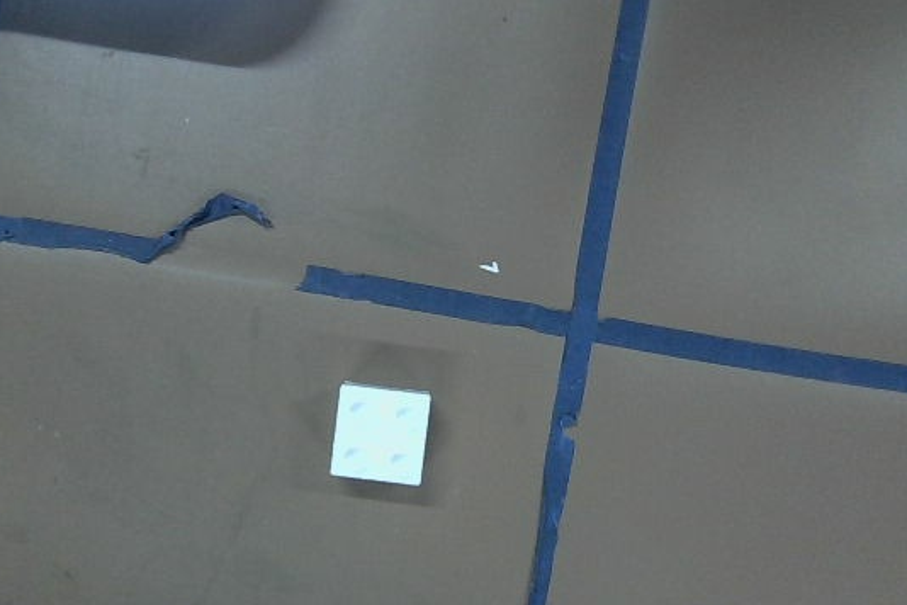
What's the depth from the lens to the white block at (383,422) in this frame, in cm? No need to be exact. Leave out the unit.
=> 27
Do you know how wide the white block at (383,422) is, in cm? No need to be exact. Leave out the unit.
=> 3
